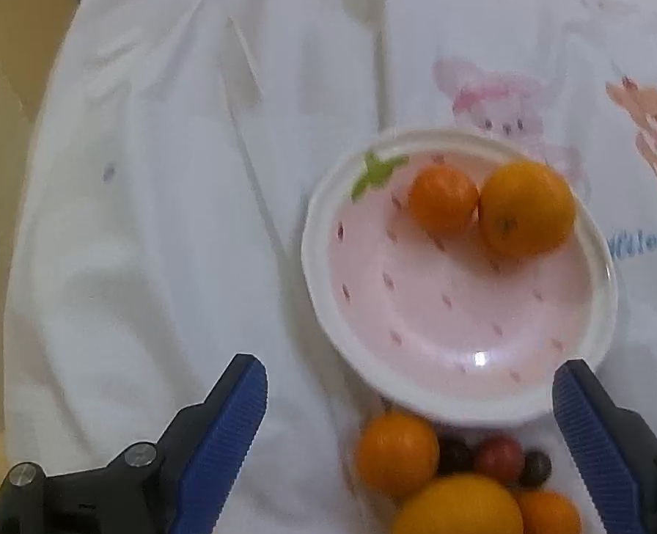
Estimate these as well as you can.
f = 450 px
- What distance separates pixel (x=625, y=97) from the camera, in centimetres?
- 33.2 cm.
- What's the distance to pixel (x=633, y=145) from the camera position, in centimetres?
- 30.4 cm.
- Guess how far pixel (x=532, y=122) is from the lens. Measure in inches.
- 12.5 in.
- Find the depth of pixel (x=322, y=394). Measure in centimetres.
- 22.8 cm.
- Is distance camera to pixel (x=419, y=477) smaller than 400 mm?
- Yes.
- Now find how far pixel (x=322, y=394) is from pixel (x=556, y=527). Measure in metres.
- 0.139 m.
